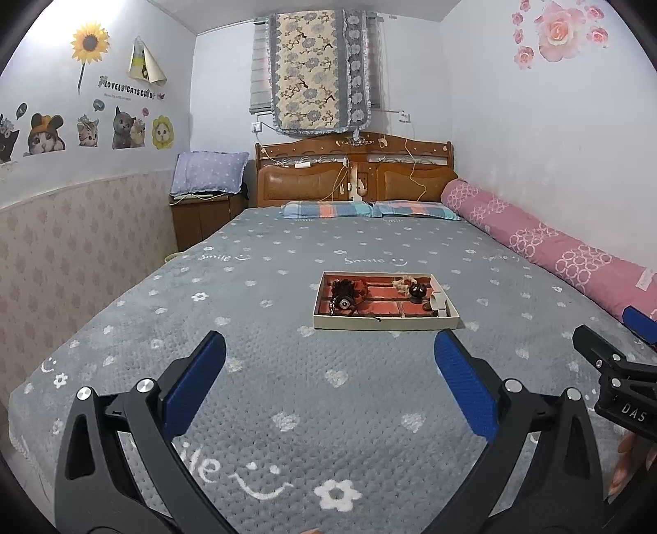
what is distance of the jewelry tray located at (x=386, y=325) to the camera That's 0.53 metres.
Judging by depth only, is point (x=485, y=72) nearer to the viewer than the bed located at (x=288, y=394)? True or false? False.
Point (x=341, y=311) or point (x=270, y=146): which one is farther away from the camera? Point (x=270, y=146) is farther.
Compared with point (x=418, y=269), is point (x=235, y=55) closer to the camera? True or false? False.
